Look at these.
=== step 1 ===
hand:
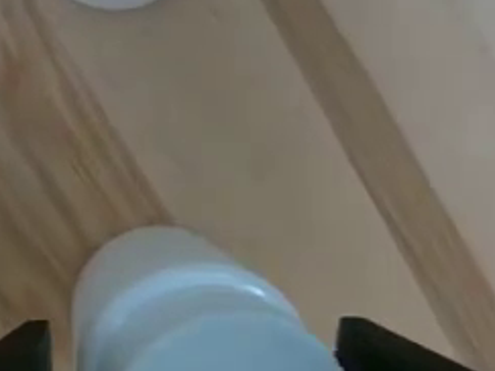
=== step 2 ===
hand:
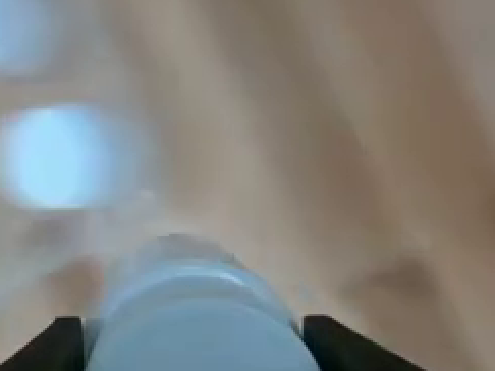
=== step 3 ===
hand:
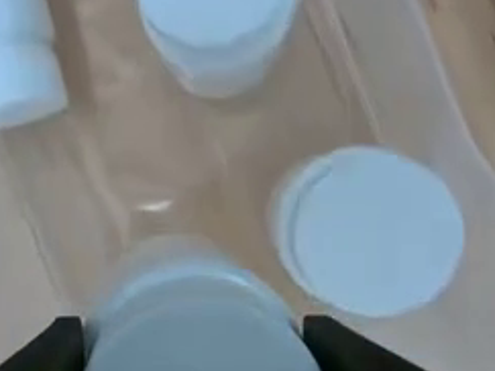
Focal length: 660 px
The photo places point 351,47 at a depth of 22.2 cm.
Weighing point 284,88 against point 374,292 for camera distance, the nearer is point 374,292.
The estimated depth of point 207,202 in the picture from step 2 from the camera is 29.2 cm.
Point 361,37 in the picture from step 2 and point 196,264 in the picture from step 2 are 19.4 cm apart.
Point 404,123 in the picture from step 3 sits 22.2 cm from the camera.
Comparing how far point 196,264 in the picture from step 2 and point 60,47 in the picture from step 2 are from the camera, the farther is point 60,47 in the picture from step 2.
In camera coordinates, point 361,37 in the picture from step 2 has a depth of 28.1 cm.
